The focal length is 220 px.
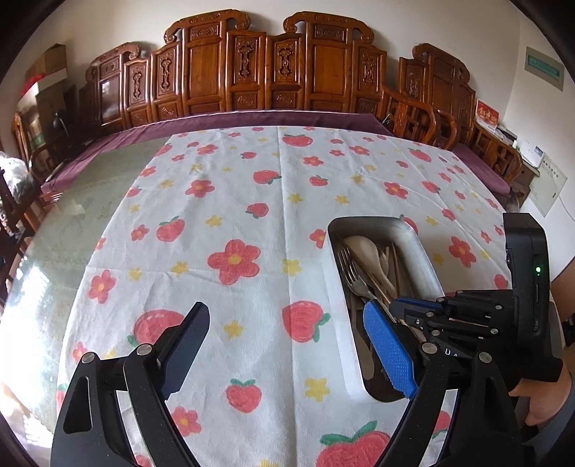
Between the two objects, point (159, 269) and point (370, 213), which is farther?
point (370, 213)

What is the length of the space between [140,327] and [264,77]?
126.2cm

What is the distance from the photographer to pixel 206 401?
168 mm

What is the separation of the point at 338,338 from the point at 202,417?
0.164 m

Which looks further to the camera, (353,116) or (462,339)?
(353,116)

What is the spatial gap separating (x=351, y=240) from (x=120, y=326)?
0.315 m

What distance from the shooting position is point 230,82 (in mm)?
960

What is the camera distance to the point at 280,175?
0.412 meters

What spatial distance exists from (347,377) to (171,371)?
16.1 centimetres

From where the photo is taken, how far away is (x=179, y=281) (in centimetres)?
25.6

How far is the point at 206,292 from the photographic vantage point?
0.249m

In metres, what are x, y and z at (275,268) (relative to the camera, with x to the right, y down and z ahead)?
(-0.015, 0.031, 0.276)

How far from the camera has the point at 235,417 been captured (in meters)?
0.161

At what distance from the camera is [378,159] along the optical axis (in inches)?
19.26

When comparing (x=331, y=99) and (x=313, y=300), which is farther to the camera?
(x=331, y=99)

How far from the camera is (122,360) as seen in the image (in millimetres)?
63

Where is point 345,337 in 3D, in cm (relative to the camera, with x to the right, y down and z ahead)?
(5.4, 8.6, 18.7)

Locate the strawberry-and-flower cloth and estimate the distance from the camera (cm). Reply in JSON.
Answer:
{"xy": [234, 223], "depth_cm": 32.4}
